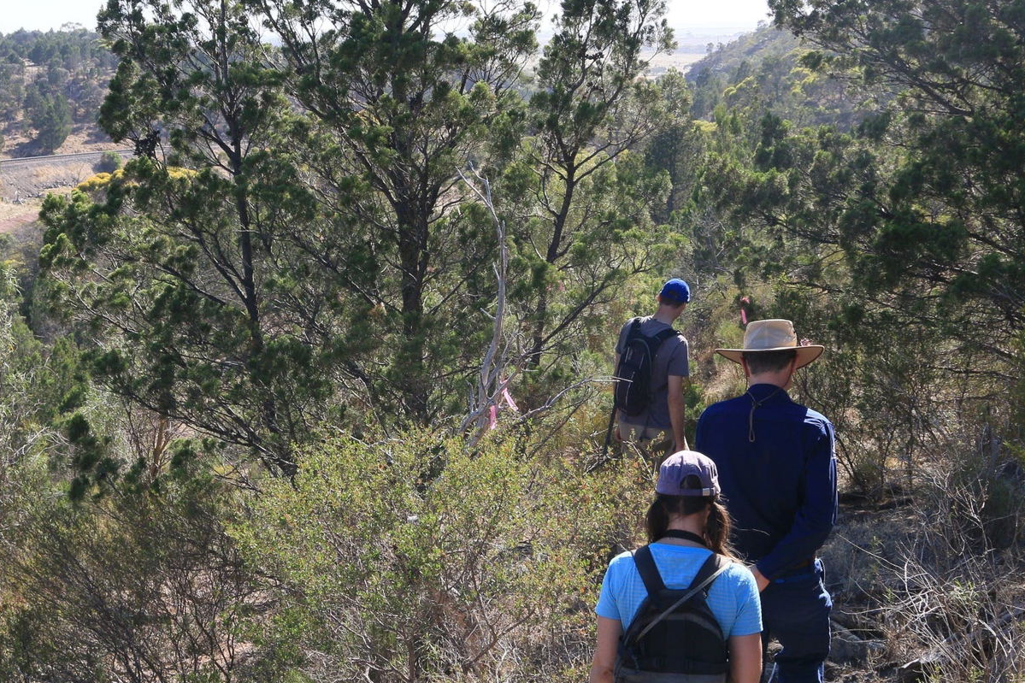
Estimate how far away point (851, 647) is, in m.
5.414
